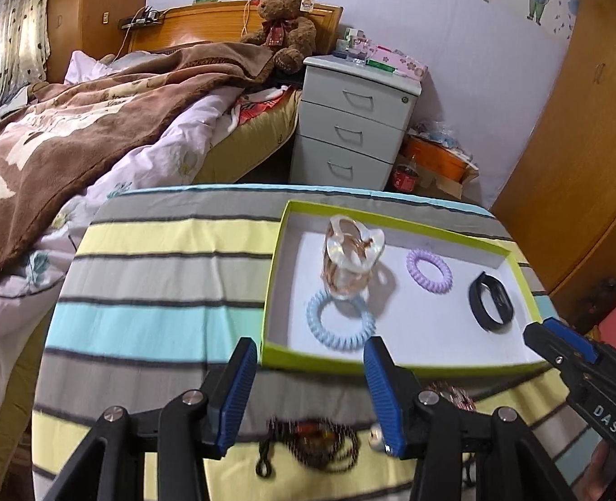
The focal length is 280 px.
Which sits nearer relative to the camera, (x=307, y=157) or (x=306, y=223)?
(x=306, y=223)

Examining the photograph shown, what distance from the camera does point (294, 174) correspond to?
1.12 m

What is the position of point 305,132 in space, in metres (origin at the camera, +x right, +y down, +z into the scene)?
(-0.011, -0.443, 0.982)

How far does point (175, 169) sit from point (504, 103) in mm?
1394

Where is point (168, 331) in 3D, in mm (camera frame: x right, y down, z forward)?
(-105, 59, 183)

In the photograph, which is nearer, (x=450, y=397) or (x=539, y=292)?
(x=450, y=397)

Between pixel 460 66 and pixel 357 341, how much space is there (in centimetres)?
136.5

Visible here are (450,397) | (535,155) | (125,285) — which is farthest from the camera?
(535,155)

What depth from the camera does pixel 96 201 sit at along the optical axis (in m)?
0.35

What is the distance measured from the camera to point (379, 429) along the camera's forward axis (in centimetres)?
14.8

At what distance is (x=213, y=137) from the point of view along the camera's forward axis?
64.9cm

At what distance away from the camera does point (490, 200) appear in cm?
128.2

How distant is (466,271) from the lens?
0.929 ft

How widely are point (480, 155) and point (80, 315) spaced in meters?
1.56

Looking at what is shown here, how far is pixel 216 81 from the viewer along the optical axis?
64.7 centimetres

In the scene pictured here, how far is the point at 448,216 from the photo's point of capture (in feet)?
1.17

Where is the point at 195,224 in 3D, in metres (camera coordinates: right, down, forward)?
(-0.113, -0.027, 0.263)

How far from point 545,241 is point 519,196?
14.67 inches

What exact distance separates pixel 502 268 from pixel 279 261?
10.88 inches

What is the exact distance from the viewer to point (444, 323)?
0.23 meters

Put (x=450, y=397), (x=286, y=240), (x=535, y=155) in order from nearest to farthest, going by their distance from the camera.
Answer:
1. (x=450, y=397)
2. (x=286, y=240)
3. (x=535, y=155)

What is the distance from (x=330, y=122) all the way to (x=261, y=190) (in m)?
0.73

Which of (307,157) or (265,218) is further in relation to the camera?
(307,157)
